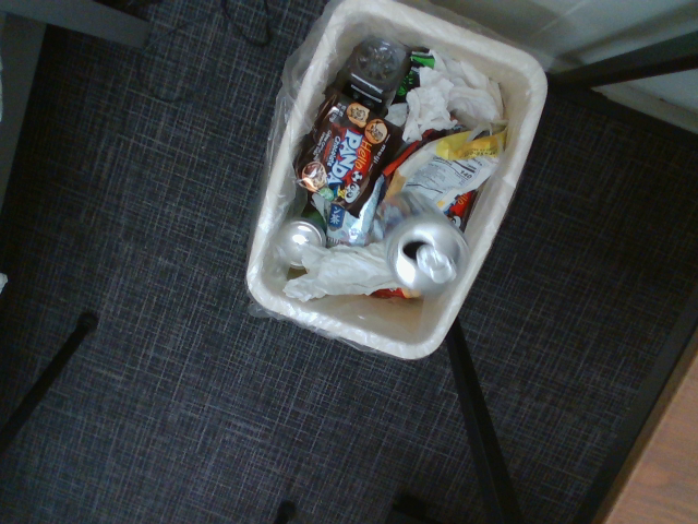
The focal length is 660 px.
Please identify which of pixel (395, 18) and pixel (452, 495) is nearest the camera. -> pixel (395, 18)
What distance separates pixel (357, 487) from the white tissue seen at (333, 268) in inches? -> 25.9
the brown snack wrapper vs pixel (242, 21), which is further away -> pixel (242, 21)
